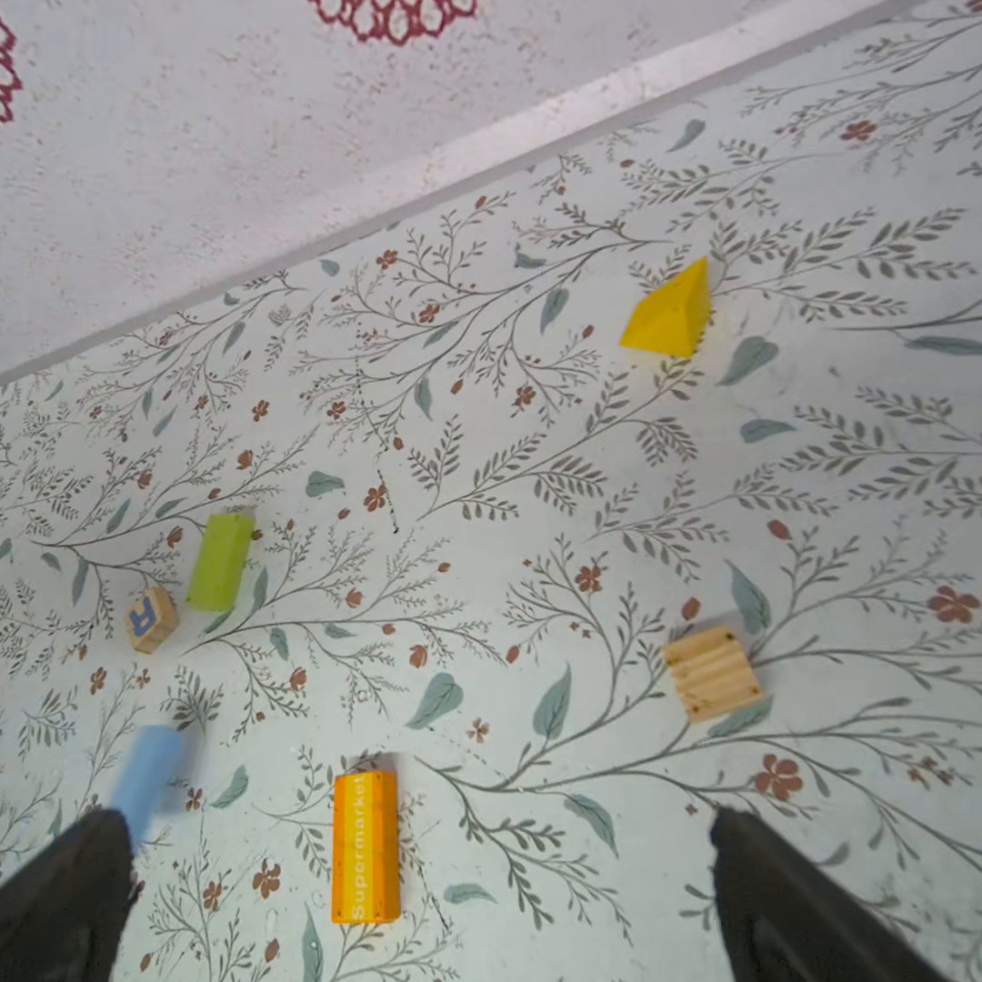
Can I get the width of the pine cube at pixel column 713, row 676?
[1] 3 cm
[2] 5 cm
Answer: [1] 3 cm
